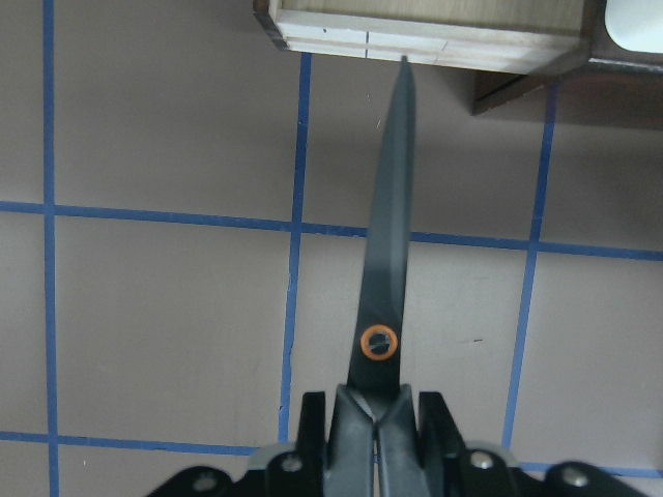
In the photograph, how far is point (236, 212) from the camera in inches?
18.49

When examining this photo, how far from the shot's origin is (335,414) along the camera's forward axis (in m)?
0.14

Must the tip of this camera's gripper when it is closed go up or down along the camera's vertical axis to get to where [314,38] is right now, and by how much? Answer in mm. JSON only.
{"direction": "up", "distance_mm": 197}

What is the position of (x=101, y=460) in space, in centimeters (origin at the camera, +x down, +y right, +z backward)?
(22.5, -24.9, -50.5)

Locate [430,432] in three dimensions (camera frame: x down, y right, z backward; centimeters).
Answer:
(5.2, 2.7, -13.6)

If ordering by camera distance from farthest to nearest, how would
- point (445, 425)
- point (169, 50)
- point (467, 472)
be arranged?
point (169, 50) → point (445, 425) → point (467, 472)

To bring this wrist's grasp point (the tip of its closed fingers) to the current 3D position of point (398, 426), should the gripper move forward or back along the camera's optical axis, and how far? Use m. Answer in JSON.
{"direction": "back", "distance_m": 0.020}

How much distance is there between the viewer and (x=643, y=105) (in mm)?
444

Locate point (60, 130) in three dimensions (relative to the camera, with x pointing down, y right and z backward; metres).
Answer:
(-0.111, -0.262, -0.454)

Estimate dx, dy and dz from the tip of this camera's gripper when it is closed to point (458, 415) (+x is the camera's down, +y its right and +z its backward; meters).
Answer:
(0.120, 0.118, -0.348)

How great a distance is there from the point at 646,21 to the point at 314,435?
0.26 m

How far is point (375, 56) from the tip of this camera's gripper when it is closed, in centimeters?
27.3

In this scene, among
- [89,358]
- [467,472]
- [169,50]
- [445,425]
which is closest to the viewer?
[467,472]

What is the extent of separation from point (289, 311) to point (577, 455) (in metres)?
0.35

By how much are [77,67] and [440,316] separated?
425 mm

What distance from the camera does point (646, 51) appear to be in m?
0.25

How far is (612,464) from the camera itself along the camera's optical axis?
0.52 meters

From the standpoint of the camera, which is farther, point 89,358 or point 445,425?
point 89,358

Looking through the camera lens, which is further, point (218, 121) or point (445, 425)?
point (218, 121)

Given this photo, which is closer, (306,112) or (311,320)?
(306,112)

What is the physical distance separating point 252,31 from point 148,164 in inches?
6.26

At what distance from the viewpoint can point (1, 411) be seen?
494 millimetres

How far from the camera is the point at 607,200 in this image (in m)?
0.48

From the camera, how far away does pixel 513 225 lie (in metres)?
0.48

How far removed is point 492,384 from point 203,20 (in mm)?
461

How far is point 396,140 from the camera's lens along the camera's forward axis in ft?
0.45

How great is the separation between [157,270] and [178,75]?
189 mm
